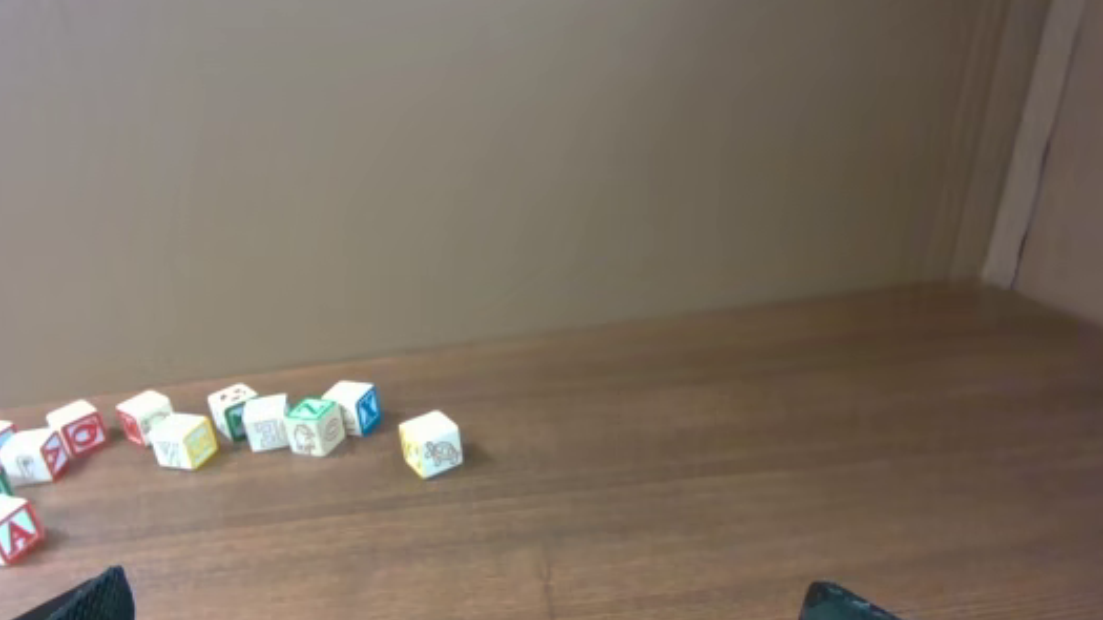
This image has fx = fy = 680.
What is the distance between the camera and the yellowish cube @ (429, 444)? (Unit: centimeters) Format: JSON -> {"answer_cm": 44.6}
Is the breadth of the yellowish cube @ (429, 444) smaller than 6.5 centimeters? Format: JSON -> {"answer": true}
